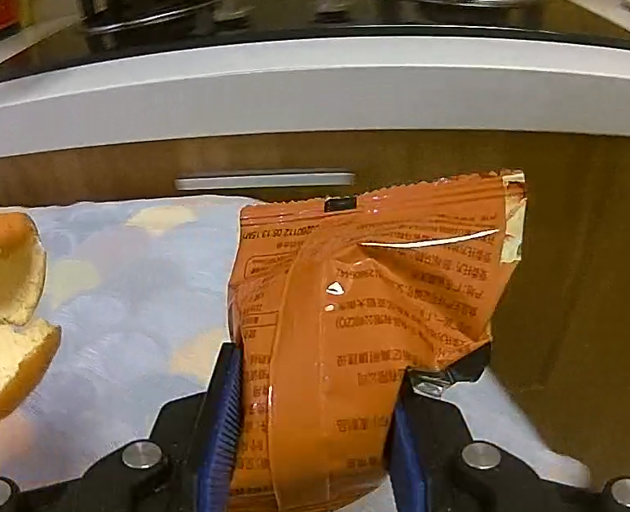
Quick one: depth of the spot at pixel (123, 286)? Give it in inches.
Roughly 13.0 in
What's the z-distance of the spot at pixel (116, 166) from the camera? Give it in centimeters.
Roughly 41.6 cm
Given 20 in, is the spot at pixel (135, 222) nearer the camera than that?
Yes
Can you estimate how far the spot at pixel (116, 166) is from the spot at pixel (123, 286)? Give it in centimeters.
Roughly 13.9 cm
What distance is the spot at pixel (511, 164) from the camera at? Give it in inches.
Roughly 15.3 in
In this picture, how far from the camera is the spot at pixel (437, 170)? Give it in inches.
Roughly 15.6 in
